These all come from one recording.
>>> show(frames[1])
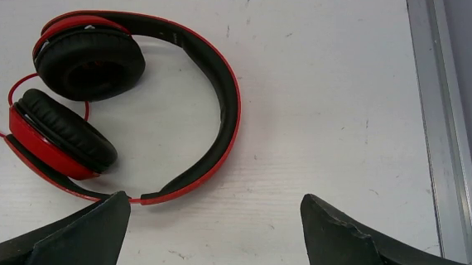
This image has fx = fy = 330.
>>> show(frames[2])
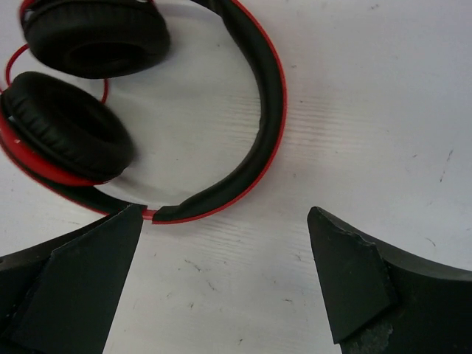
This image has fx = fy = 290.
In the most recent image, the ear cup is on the left.
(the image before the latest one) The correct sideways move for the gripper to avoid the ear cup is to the right.
